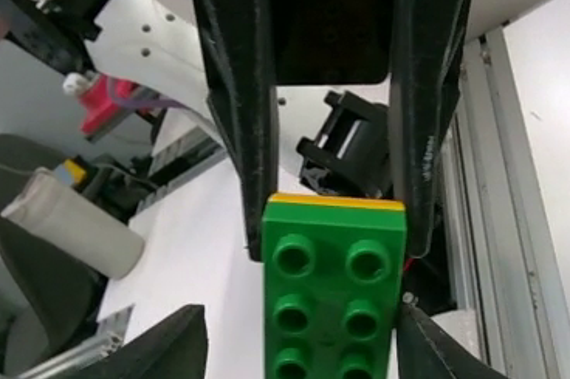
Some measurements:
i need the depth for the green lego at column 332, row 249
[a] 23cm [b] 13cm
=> b
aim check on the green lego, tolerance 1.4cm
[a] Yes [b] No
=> b
